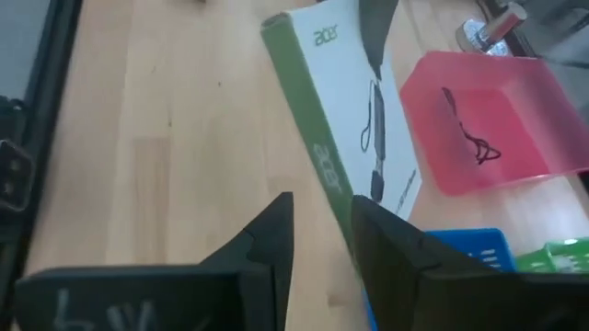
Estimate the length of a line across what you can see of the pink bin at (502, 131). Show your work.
Real span: about 18.8 cm
Opposite edges: (483, 55), (508, 182)
Span in pixels = sqrt((508 - 483)^2 + (182 - 55)^2) = 129 px
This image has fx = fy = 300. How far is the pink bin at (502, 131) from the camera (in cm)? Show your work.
Depth = focal length * real span / span in pixels = 300 * 18.8 / 129 = 43.7 cm
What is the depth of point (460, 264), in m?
0.063
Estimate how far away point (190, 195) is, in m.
0.278
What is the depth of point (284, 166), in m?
0.323
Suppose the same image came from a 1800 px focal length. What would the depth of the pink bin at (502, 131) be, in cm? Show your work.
Depth = focal length * real span / span in pixels = 1800 * 18.8 / 129 = 262.3 cm
